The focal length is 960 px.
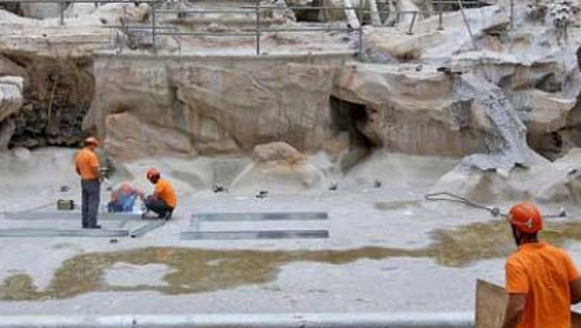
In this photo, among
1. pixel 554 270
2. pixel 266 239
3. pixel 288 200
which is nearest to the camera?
pixel 554 270

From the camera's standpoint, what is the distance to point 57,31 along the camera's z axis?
1470 cm

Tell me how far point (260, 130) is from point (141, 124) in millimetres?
1830

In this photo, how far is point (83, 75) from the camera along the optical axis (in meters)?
15.0

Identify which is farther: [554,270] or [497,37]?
[497,37]

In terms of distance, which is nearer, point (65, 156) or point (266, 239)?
point (266, 239)

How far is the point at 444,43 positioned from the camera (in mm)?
15153

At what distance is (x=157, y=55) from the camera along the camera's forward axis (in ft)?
46.5

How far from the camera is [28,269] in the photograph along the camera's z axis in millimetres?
9138

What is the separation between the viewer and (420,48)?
15.2 meters

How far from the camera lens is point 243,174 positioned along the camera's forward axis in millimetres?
14234

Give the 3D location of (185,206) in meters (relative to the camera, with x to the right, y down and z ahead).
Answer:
(-1.40, 0.56, 12.64)

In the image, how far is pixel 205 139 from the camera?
14.7 m

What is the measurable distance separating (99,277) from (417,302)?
294 cm

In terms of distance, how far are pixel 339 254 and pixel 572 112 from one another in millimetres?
7890

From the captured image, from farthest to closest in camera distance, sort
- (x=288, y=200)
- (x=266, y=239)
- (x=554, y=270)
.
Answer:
(x=288, y=200), (x=266, y=239), (x=554, y=270)

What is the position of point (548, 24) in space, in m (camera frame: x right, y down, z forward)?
(3.98, -2.17, 15.14)

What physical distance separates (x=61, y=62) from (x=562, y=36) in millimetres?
7796

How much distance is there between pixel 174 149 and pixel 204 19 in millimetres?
2666

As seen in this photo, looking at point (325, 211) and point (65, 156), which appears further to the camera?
point (65, 156)

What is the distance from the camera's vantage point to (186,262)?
946cm

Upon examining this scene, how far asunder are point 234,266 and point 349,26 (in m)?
7.34

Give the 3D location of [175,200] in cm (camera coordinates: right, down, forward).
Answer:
(-143, 45, 1184)
